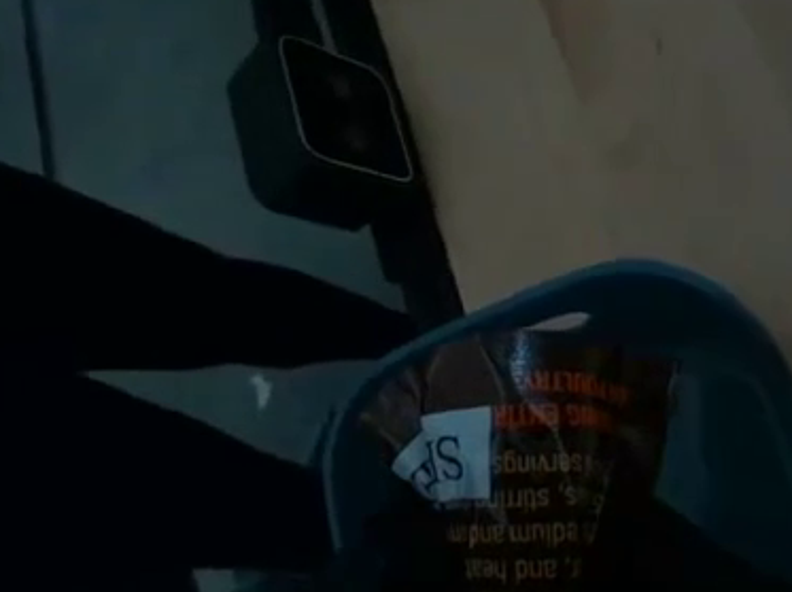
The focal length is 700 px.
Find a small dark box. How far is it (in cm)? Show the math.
Pixel: (311, 100)
Endpoints: (292, 36), (344, 225)
Size in pixels = √((344 - 292)² + (225 - 36)²) = 196 px
True size ≈ 5.5 cm
Depth = focal length · true size / size in pixels = 700 · 5.5 / 196 = 19.6 cm
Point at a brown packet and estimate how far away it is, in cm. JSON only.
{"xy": [519, 425], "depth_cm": 8.5}
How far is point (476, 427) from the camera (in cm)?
8.7
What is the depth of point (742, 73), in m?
0.168
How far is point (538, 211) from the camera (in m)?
0.200
